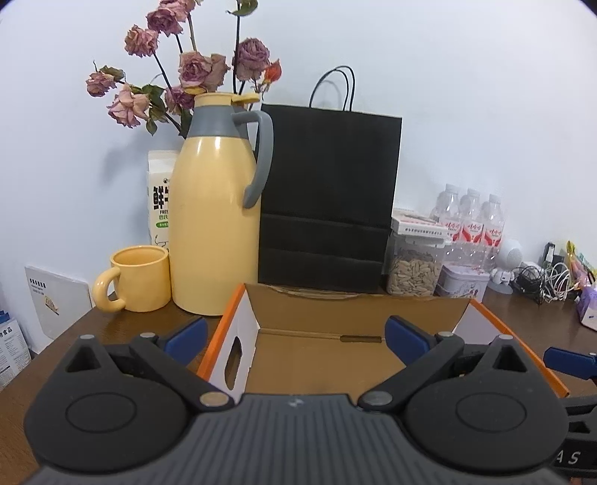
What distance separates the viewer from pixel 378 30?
1.527ft

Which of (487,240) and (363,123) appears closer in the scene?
(363,123)

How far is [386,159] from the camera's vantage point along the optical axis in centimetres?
44.4

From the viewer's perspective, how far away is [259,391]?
25.8cm

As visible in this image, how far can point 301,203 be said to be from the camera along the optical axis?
0.488 meters

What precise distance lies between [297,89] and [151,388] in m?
0.599

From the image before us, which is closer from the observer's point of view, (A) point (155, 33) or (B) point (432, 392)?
(B) point (432, 392)

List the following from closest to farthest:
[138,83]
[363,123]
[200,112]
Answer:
[200,112]
[363,123]
[138,83]

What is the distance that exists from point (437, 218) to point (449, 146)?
174 millimetres

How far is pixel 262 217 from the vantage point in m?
0.497

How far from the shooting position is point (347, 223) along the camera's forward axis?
1.599ft

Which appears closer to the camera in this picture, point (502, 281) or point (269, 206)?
point (269, 206)

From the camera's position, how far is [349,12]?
455 mm

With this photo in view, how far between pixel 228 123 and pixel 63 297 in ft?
2.929

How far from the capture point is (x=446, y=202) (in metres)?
0.552

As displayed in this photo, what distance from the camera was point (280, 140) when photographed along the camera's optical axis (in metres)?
0.465

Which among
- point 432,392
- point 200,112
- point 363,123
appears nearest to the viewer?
point 432,392

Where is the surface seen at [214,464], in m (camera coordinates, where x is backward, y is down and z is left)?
(-0.038, 0.040, 0.015)

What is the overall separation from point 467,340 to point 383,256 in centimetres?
22.1

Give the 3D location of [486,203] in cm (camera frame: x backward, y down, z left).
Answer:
(-54.9, -11.0, -45.3)

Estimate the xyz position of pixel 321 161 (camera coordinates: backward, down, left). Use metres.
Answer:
(-0.468, -0.152, -0.042)

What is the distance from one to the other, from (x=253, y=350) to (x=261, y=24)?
2.133ft

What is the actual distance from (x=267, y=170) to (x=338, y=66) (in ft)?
1.196
